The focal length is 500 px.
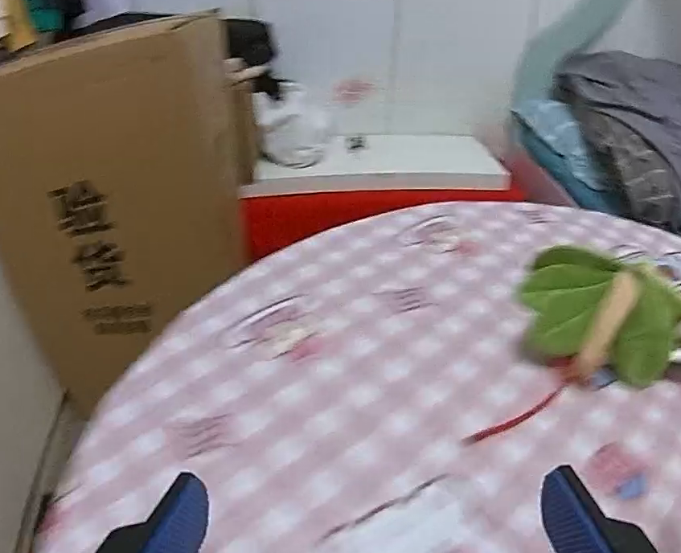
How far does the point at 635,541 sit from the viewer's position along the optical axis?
2.74 inches

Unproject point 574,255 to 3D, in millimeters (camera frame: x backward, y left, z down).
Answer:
(-275, -140, -16)

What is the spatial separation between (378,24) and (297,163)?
47.1 cm

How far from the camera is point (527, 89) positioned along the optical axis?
53.10 inches

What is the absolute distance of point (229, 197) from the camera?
3.118 ft

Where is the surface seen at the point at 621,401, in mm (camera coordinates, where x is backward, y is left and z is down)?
(-221, -145, 61)

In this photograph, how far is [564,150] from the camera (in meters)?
1.202

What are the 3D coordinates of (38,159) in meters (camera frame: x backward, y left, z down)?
(-0.698, 0.499, -0.210)

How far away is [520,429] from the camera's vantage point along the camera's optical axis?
8.31 inches

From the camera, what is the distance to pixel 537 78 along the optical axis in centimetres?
132.3

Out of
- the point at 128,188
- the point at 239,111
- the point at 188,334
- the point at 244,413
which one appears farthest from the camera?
the point at 239,111

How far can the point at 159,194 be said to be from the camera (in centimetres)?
76.8

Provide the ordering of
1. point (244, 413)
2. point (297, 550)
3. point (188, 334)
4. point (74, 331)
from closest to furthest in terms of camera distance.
point (297, 550), point (244, 413), point (188, 334), point (74, 331)

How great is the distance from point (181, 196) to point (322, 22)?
779mm

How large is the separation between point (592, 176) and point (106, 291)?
3.648 feet

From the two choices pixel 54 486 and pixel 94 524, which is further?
pixel 54 486

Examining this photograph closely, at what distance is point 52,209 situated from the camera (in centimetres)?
75.5

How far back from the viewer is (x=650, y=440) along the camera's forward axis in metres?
0.199

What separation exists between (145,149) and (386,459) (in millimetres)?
673

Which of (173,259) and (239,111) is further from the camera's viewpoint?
(239,111)

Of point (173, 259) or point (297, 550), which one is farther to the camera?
point (173, 259)

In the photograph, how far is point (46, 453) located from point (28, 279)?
40.1cm

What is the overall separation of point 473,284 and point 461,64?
123.9 cm
